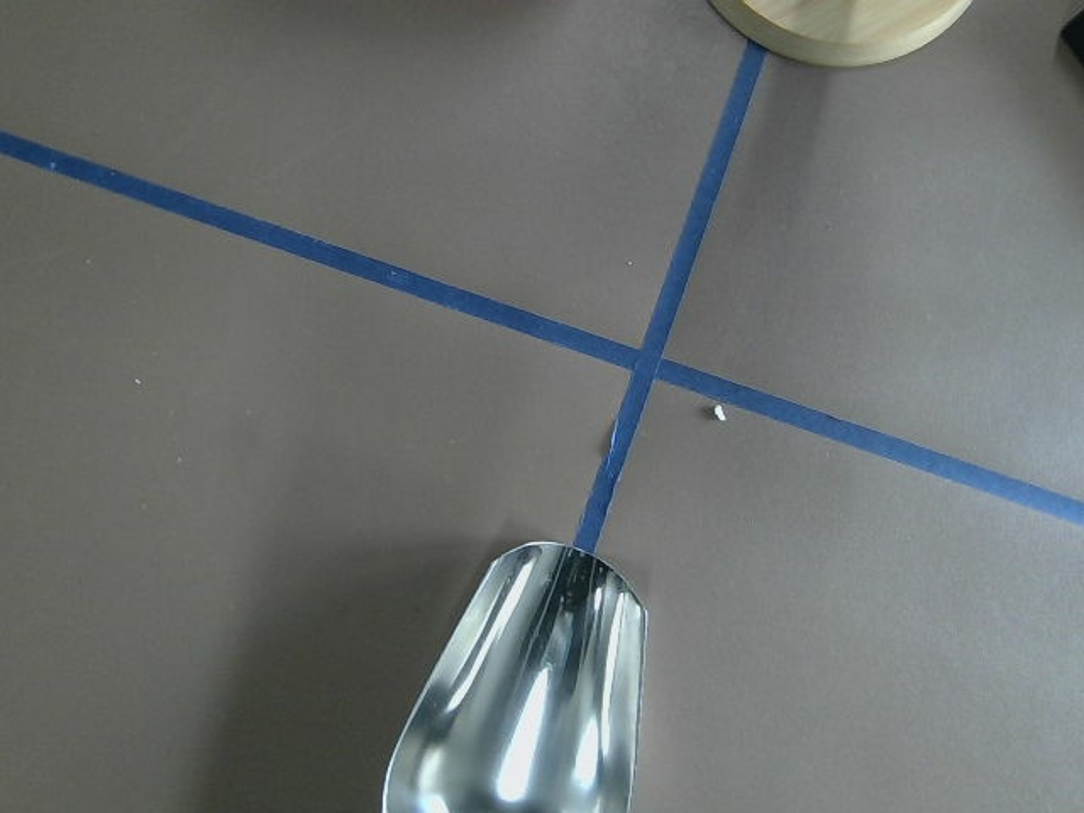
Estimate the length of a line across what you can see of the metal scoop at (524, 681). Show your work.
Actual size ≈ 8.9 cm
Edge pixels: (433, 674), (641, 690)
Size in pixels = √((641 - 433)² + (690 - 674)²) = 209 px
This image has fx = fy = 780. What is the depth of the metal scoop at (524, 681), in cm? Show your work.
Distance from the camera = focal length · actual size / size in pixels = 780 · 8.9 / 209 = 33.2 cm
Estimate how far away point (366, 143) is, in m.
0.360
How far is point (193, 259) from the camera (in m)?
0.356
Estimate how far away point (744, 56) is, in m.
0.364
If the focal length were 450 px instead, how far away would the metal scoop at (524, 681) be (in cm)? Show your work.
Distance from the camera = focal length · actual size / size in pixels = 450 · 8.9 / 209 = 19.2 cm
